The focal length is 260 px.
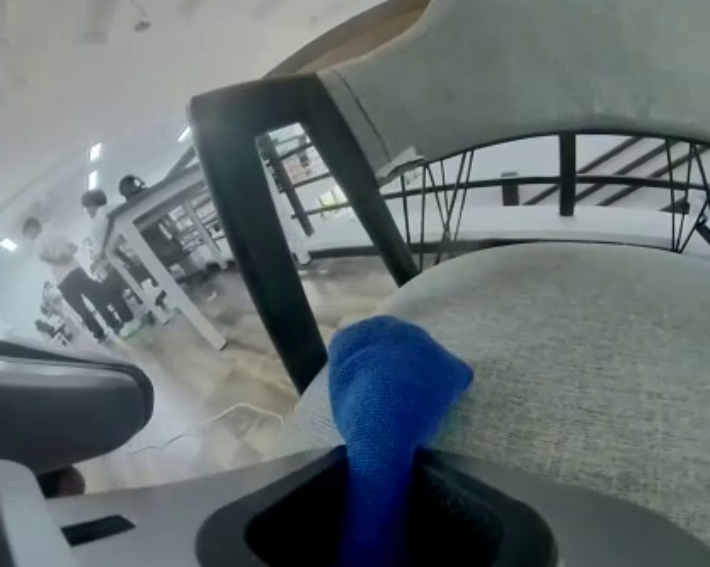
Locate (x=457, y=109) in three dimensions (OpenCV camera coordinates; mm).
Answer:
(98, -179, 231)

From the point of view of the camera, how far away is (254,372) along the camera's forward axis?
2.984ft

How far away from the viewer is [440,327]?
0.166 m

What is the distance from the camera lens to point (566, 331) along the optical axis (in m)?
0.121

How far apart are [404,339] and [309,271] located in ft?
4.575

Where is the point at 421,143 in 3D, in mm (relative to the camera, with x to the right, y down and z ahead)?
(62, -139, 239)

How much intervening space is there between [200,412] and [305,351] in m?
0.961

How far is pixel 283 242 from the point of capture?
17.0 centimetres

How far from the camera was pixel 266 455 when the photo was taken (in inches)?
23.45

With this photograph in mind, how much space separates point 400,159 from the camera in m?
0.234

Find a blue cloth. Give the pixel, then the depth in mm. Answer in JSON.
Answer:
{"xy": [383, 397], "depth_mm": 90}

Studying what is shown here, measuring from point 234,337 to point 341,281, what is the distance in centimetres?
58.8

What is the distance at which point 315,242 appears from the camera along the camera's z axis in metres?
1.553

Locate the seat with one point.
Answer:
[647,382]

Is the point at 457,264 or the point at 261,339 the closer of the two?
the point at 457,264

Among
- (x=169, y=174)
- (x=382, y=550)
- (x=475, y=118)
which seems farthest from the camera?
(x=169, y=174)

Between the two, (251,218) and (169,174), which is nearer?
(251,218)

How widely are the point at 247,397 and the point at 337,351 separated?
863 millimetres

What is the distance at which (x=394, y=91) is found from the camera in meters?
0.211
